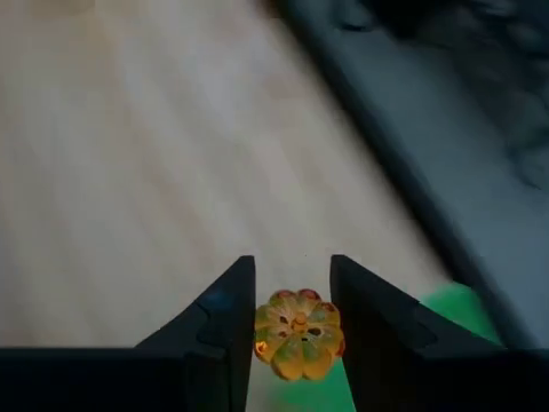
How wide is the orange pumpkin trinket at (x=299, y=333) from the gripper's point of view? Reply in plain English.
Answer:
Measured across, the orange pumpkin trinket at (x=299, y=333) comes to 0.8 in.
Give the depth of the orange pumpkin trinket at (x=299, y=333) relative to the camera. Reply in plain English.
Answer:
The distance between the lens and the orange pumpkin trinket at (x=299, y=333) is 3.3 in.
